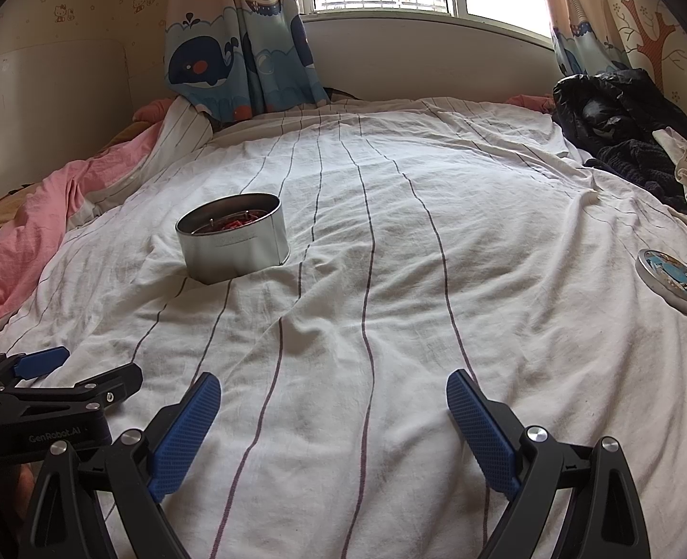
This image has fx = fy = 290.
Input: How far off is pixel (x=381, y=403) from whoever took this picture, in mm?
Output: 119 millimeters.
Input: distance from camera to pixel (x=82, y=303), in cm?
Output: 21 centimeters.
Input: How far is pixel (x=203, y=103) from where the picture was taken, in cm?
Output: 73 centimeters.
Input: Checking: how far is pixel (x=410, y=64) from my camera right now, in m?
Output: 0.85 meters.
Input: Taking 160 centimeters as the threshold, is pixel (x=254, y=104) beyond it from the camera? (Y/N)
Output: N.
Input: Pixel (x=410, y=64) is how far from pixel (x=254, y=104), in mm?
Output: 579 millimeters.
